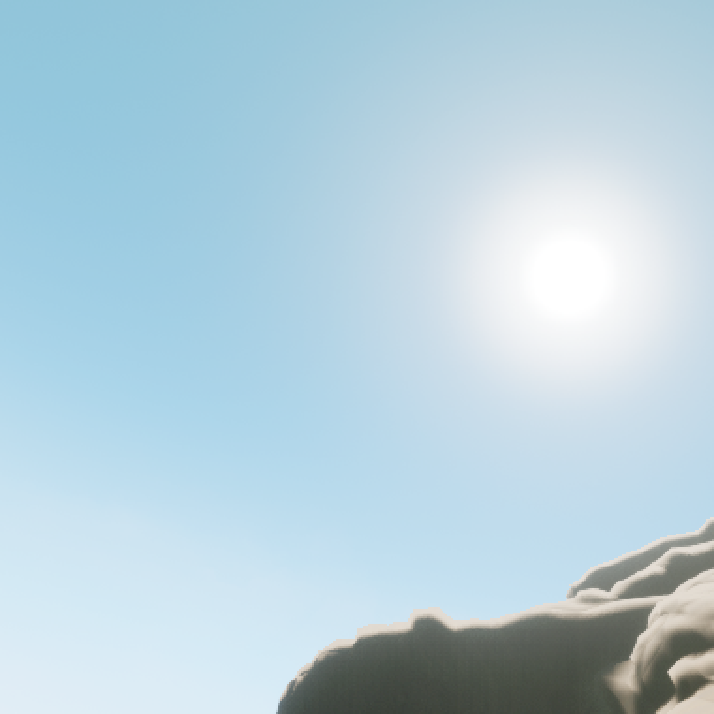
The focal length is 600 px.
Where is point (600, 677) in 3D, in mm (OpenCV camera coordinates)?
(10644, 14070, 24476)

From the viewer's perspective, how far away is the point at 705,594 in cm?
2512

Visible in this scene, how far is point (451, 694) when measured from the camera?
31696 millimetres

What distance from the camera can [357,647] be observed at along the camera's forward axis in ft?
122

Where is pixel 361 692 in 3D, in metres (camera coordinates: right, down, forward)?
(0.30, 20.45, 33.74)

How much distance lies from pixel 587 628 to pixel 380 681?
12807 mm

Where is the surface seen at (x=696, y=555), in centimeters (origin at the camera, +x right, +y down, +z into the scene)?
(2049, 1216, 3503)

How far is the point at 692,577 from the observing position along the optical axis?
3233 centimetres

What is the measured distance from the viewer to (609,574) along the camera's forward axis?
155ft

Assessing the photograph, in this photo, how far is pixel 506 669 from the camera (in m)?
30.4

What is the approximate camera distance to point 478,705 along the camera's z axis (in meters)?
30.9

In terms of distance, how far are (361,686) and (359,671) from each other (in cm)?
114

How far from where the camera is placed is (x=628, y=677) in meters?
23.6

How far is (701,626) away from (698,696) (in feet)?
15.2

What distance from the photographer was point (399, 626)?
35480mm

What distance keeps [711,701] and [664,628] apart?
6171 mm

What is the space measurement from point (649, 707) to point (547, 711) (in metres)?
7.09
